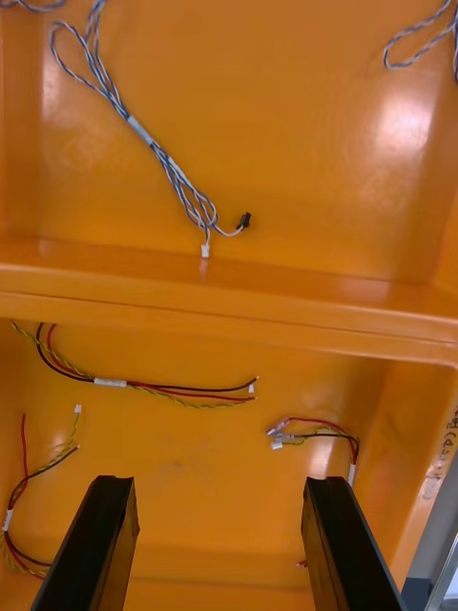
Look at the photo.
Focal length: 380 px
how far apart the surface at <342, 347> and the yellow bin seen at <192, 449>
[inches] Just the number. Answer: 6.3
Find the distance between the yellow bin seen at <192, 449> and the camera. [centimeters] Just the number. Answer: 30.8
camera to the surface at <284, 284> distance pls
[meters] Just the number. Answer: 0.234
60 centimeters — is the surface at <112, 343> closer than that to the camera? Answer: yep
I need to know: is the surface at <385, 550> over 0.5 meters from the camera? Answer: nope
